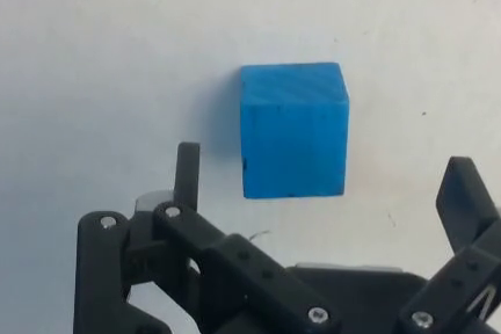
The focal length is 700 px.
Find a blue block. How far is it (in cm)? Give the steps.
Pixel: (293, 129)
Edge pixels: (294, 64), (294, 196)
Span in pixels = 196 - 64 = 132 px
Actual span ≈ 6.7 cm
Depth = focal length * actual span / span in pixels = 700 * 6.7 / 132 = 35.5 cm
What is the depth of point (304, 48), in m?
0.351
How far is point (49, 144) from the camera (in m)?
0.385
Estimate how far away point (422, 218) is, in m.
0.407
